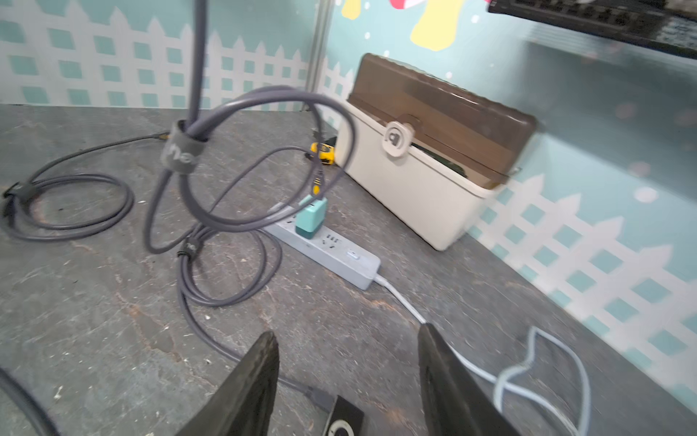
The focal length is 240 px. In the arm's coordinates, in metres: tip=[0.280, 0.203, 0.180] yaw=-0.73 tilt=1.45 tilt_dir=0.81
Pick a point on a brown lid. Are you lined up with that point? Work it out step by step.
Brown lid: pixel (473, 129)
Going straight down, the gripper lands: below the picture
Offset right in the picture ≈ 0.175 m
Offset up in the picture ≈ 0.299 m
Picture right, in the arm's axes = (cos(yaw), sin(yaw)) = (cos(-0.73), sin(-0.73)) = (0.745, -0.667)
Picture up, in the arm's axes = (-sin(yaw), cos(yaw)) = (0.667, 0.745)
Move = offset right * picture right + offset up * picture up = 0.175 * (0.745, -0.667) + 0.299 * (0.667, 0.745) = (0.330, 0.106) m
Target = tip + move = (0.280, 0.203) + (0.330, 0.106) = (0.610, 0.309) m
Distance to move = sqrt(0.330^2 + 0.106^2) = 0.347 m
Lined up (within 0.02 m)? 0.347 >= 0.02, so no
